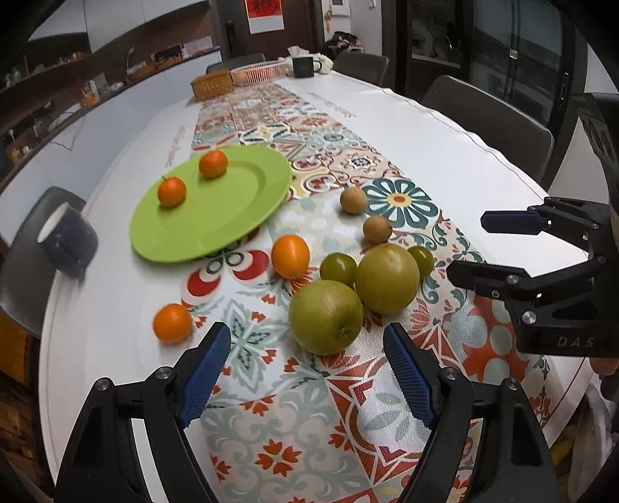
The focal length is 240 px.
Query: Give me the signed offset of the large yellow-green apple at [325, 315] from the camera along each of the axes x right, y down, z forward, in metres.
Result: (0.011, 0.030, 0.133)
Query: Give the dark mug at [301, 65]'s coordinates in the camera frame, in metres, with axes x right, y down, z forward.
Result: (-0.019, -0.780, 0.701)
